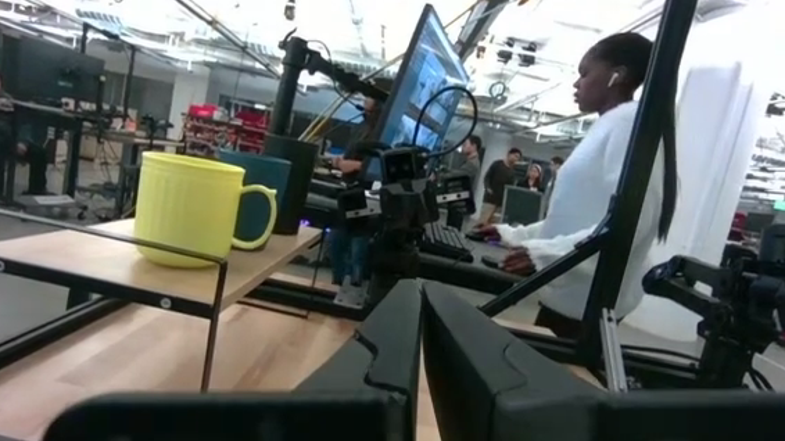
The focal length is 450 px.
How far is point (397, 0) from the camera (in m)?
4.731
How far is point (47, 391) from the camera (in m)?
0.393
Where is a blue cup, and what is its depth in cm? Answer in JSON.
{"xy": [266, 168], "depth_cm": 52.2}
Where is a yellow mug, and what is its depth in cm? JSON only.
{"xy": [192, 189], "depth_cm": 36.5}
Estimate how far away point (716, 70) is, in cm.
354.5
